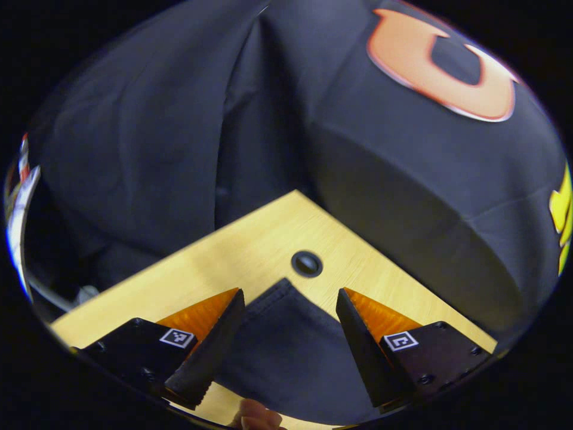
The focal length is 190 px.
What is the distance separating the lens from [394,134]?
238 millimetres

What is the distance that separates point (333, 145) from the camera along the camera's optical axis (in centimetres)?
31.8

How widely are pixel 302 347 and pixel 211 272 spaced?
169mm

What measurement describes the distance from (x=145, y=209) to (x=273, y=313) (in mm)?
577

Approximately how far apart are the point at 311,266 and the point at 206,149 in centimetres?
44.0

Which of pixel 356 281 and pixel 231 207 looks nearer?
pixel 356 281

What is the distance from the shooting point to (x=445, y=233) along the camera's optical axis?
0.802 feet

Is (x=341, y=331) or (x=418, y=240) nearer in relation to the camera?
(x=341, y=331)

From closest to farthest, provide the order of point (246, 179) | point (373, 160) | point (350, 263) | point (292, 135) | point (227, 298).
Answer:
point (227, 298), point (373, 160), point (350, 263), point (292, 135), point (246, 179)

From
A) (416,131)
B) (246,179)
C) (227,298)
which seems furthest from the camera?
(246,179)

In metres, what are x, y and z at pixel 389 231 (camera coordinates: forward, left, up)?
(0.332, -0.200, -0.036)

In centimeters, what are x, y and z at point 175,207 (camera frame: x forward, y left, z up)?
(55.6, 36.9, 2.9)

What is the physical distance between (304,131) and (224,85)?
0.265 meters

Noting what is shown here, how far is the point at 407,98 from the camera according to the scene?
194 mm

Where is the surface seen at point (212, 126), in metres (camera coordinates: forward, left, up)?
(0.433, 0.201, 0.266)

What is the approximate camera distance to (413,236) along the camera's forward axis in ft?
0.976

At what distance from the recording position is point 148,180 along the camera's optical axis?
47.1cm

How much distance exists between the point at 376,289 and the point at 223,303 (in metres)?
0.290

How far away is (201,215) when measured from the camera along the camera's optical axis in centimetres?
60.2

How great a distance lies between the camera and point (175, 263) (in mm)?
233

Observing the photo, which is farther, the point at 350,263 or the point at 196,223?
the point at 196,223

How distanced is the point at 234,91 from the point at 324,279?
1.726 ft

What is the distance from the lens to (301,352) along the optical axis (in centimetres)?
18.4
